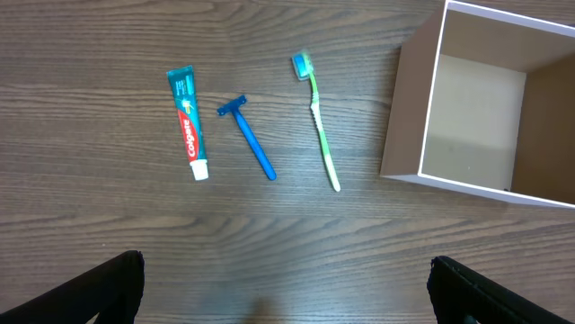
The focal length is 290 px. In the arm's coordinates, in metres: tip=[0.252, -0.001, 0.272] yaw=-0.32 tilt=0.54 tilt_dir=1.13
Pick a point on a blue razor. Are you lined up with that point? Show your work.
Blue razor: at (232, 106)
Spot straight below the gripper: (271, 205)
Offset right in the image ≈ -0.052 m
Offset up in the image ≈ 0.125 m
Image right, in the arm's axes = (cos(yaw), sin(yaw)) = (cos(-0.32), sin(-0.32)) = (0.949, -0.315)
Image up, in the arm's axes = (-sin(yaw), cos(yaw)) = (0.315, 0.949)
Move = offset right · image right + offset up · image up = -0.052 · (0.949, -0.315) + 0.125 · (0.315, 0.949) = (-0.010, 0.135) m
Target = tip + move = (0.252, -0.001) + (-0.010, 0.135) = (0.242, 0.134) m
Length of the move = √((-0.010)² + 0.135²) = 0.135 m
Lined up (within 0.02 m)? 0.135 ≥ 0.02, so no
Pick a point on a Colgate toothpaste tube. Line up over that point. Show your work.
Colgate toothpaste tube: at (181, 76)
Spot straight below the gripper: (271, 205)
Offset right in the image ≈ -0.118 m
Offset up in the image ≈ 0.163 m
Image right, in the arm's axes = (cos(yaw), sin(yaw)) = (cos(-0.32), sin(-0.32)) = (0.949, -0.315)
Image up, in the arm's axes = (-sin(yaw), cos(yaw)) = (0.315, 0.949)
Move = offset right · image right + offset up · image up = -0.118 · (0.949, -0.315) + 0.163 · (0.315, 0.949) = (-0.061, 0.192) m
Target = tip + move = (0.252, -0.001) + (-0.061, 0.192) = (0.191, 0.191) m
Length of the move = √((-0.061)² + 0.192²) = 0.201 m
Already lined up (within 0.02 m)? 0.201 ≥ 0.02, so no
